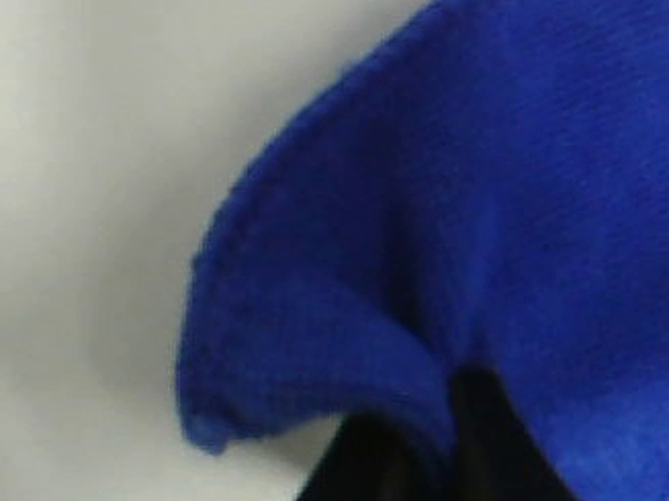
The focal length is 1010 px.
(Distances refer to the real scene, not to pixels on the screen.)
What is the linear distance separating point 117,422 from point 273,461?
0.74 inches

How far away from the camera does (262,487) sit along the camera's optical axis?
12.5 centimetres

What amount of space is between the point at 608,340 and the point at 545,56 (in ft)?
0.119

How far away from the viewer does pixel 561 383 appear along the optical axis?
0.410 ft

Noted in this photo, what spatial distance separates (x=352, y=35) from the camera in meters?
0.113

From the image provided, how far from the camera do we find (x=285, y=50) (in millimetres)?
112

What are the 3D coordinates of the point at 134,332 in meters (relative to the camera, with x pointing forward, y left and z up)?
(0.117, 0.022, -0.009)

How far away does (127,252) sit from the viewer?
114 millimetres

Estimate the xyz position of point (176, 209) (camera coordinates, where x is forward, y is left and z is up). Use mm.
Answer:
(114, 17, 5)

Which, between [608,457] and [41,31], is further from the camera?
[608,457]

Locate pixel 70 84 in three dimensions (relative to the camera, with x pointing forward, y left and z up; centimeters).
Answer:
(10.9, 2.8, 1.8)

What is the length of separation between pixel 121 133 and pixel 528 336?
0.176 feet

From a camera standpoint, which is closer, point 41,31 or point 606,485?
point 41,31

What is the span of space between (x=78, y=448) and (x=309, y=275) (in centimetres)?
3.2

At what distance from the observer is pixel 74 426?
0.119m

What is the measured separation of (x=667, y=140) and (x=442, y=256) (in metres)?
0.031

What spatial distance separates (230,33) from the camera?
0.361ft

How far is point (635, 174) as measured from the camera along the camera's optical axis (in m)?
0.121

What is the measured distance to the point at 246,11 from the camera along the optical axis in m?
0.110
